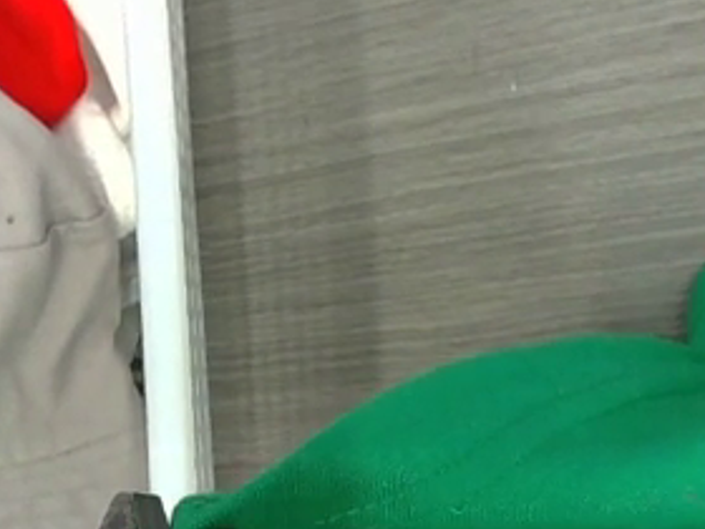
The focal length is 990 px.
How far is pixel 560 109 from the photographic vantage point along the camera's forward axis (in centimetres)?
35.4

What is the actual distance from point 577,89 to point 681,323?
0.278 feet

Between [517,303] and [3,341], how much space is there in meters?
0.172

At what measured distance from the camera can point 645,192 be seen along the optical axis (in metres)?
0.344

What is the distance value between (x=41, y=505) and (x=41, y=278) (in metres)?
0.083

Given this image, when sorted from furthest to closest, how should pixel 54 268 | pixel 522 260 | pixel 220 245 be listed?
pixel 220 245, pixel 522 260, pixel 54 268

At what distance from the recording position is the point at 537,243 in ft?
1.151

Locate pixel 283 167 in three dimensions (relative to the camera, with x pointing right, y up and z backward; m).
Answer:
(-0.027, 0.036, -0.378)

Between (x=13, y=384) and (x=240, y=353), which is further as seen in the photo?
(x=240, y=353)

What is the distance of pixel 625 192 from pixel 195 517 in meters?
0.250

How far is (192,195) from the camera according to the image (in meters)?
0.370

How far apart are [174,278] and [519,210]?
0.135 metres

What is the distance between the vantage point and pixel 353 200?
0.369 m

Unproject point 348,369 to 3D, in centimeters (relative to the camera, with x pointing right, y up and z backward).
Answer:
(-0.2, -3.8, -36.2)

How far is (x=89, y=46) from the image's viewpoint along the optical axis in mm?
314

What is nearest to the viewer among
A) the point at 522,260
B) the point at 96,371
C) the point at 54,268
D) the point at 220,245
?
the point at 54,268

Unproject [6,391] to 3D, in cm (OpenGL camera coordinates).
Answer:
(-11.1, -4.0, -30.6)

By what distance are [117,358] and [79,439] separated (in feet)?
0.101

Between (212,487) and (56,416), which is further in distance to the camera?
(212,487)

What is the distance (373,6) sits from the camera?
375 millimetres

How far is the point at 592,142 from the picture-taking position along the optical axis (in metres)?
0.350

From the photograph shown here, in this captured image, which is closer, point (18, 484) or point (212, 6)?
point (18, 484)

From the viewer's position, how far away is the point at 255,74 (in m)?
0.384
